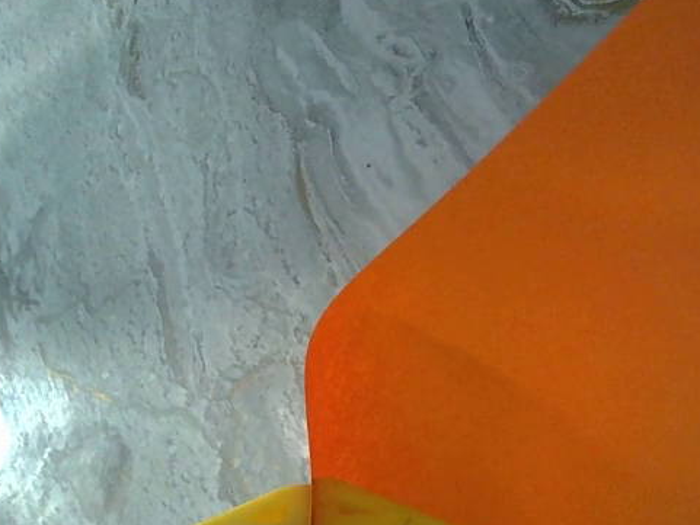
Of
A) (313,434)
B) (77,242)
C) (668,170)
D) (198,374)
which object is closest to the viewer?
(668,170)

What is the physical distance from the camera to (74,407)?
0.18m

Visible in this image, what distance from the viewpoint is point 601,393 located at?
10.6 centimetres

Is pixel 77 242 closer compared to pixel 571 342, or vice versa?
pixel 571 342

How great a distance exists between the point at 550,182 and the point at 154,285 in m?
0.12

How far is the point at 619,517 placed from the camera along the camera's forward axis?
0.10 meters

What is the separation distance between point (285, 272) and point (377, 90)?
0.174ft

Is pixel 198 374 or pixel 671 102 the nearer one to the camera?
pixel 671 102

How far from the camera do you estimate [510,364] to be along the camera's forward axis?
0.12 m

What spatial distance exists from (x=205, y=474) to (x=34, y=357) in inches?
3.67

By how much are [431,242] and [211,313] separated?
68 millimetres

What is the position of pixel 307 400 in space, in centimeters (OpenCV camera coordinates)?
(-1.0, 3.4, 13.8)

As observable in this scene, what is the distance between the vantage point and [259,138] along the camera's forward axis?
0.17m

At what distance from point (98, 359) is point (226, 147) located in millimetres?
81

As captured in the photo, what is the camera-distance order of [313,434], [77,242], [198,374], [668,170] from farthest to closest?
[77,242] → [198,374] → [313,434] → [668,170]

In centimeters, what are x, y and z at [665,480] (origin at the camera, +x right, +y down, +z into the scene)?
(5.4, 3.7, 9.8)

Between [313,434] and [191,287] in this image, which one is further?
[191,287]

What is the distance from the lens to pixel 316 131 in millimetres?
158

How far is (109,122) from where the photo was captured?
0.20m

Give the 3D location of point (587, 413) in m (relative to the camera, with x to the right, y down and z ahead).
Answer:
(0.044, 0.028, 0.107)

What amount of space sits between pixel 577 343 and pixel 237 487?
0.09 metres

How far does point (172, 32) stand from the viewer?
0.20 meters

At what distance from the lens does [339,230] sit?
147mm
